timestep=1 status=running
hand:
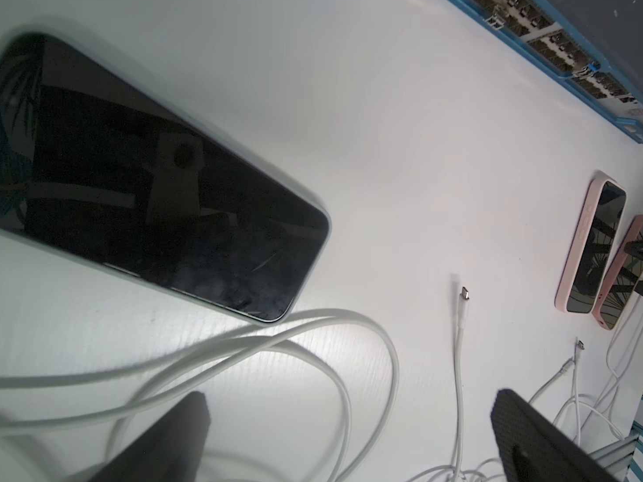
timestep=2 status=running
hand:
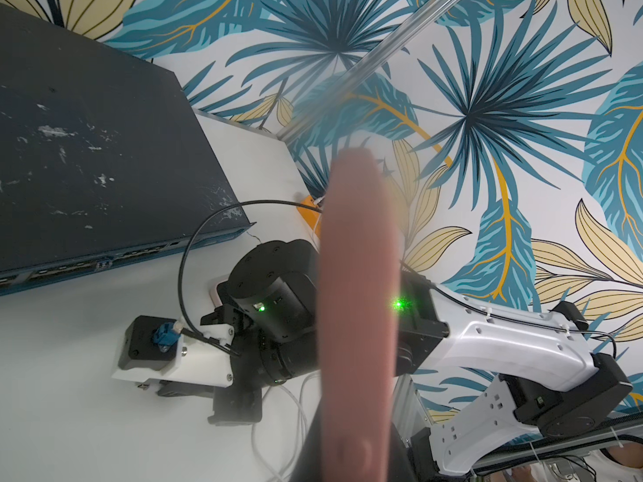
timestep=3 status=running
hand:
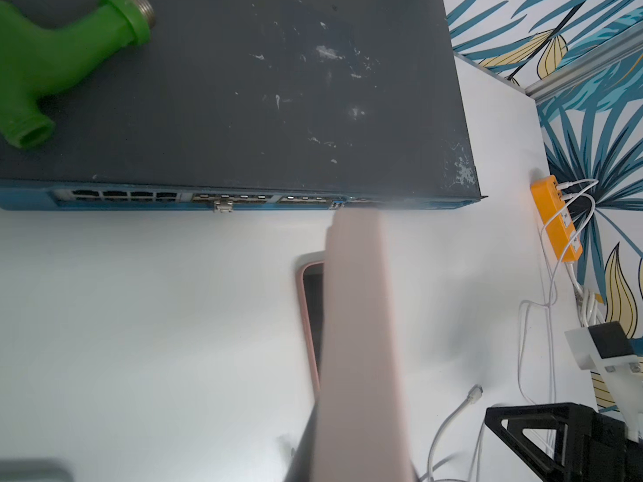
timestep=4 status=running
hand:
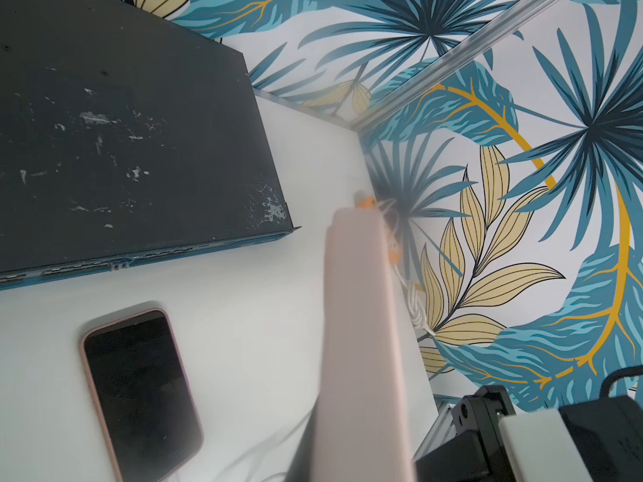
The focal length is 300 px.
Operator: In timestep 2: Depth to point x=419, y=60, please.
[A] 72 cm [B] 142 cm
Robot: [A]
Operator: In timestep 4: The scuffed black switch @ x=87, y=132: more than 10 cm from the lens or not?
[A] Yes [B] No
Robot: [A]
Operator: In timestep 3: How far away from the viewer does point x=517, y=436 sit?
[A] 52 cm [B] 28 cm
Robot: [B]
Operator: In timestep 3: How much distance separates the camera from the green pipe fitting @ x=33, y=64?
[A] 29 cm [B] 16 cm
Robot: [B]
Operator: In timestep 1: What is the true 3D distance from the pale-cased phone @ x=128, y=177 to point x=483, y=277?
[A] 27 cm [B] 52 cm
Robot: [A]
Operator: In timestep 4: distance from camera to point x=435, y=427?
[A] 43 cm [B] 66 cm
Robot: [B]
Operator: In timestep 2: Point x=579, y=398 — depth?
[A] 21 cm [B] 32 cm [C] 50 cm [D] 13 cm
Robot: [B]
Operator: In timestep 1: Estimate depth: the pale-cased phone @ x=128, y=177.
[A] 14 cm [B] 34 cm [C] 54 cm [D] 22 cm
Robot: [A]
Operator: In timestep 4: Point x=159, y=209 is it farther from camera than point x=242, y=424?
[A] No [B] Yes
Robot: [B]
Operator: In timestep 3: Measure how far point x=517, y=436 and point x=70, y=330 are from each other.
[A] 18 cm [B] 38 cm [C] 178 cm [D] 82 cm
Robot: [B]
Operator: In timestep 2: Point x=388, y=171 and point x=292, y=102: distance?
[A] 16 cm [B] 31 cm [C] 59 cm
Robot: [B]
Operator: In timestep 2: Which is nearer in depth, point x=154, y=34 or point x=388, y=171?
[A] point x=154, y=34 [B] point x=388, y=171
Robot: [A]
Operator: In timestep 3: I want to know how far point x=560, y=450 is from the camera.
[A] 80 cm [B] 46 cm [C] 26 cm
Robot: [C]
